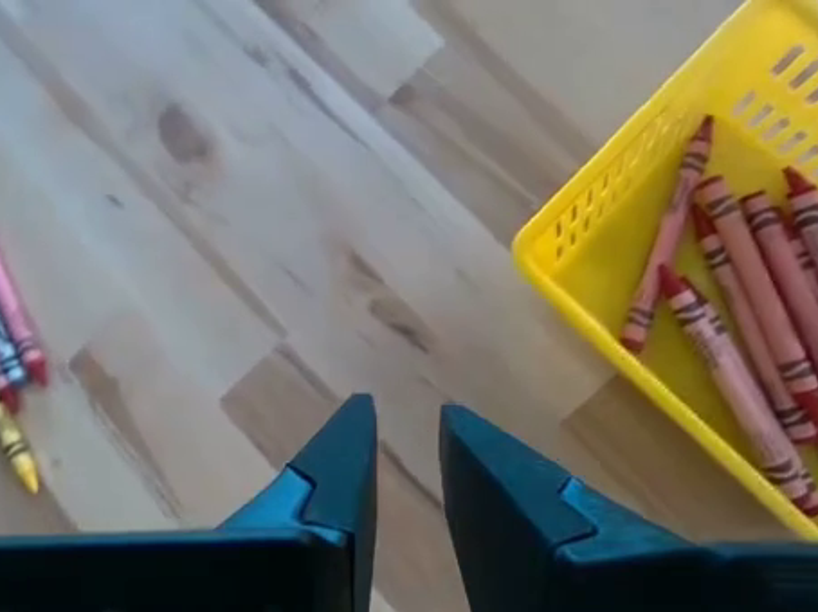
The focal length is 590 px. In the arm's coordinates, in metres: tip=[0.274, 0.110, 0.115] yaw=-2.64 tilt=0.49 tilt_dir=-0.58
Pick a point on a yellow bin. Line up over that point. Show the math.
Yellow bin: pixel (817, 99)
Where the gripper would land: (470, 392)
Gap right in the picture ≈ 0.111 m
Gap up in the picture ≈ 0.096 m
Picture right, in the arm's axes = (cos(yaw), sin(yaw)) = (cos(-2.64), sin(-2.64)) = (-0.877, -0.481)
Picture up, in the arm's axes = (-sin(yaw), cos(yaw)) = (0.481, -0.877)
Move = gap right · picture right + gap up · picture up = 0.111 · (-0.877, -0.481) + 0.096 · (0.481, -0.877) = (-0.051, -0.138) m
Target = tip + move = (0.274, 0.110) + (-0.051, -0.138) = (0.223, -0.028) m
Length of the move = √((-0.051)² + (-0.138)²) = 0.147 m
Lined up to begin with (within 0.02 m)? 0.147 ≥ 0.02, so no
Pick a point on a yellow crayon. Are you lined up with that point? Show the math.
Yellow crayon: pixel (17, 450)
Where the gripper would land: (470, 392)
Gap right in the picture ≈ -0.202 m
Gap up in the picture ≈ -0.029 m
Picture right, in the arm's axes = (cos(yaw), sin(yaw)) = (cos(-2.64), sin(-2.64)) = (-0.877, -0.481)
Picture up, in the arm's axes = (-sin(yaw), cos(yaw)) = (0.481, -0.877)
Move = gap right · picture right + gap up · picture up = -0.202 · (-0.877, -0.481) + (-0.029) · (0.481, -0.877) = (0.163, 0.123) m
Target = tip + move = (0.274, 0.110) + (0.163, 0.123) = (0.437, 0.233) m
Length of the move = √(0.163² + 0.123²) = 0.204 m
Lined up (within 0.02 m)? 0.204 ≥ 0.02, so no
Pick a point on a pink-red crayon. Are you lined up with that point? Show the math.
Pink-red crayon: pixel (17, 321)
Where the gripper would land: (470, 392)
Gap right in the picture ≈ -0.206 m
Gap up in the picture ≈ 0.031 m
Picture right, in the arm's axes = (cos(yaw), sin(yaw)) = (cos(-2.64), sin(-2.64)) = (-0.877, -0.481)
Picture up, in the arm's axes = (-sin(yaw), cos(yaw)) = (0.481, -0.877)
Move = gap right · picture right + gap up · picture up = -0.206 · (-0.877, -0.481) + 0.031 · (0.481, -0.877) = (0.196, 0.072) m
Target = tip + move = (0.274, 0.110) + (0.196, 0.072) = (0.470, 0.182) m
Length of the move = √(0.196² + 0.072²) = 0.209 m
Lined up (within 0.02 m)? 0.209 ≥ 0.02, so no
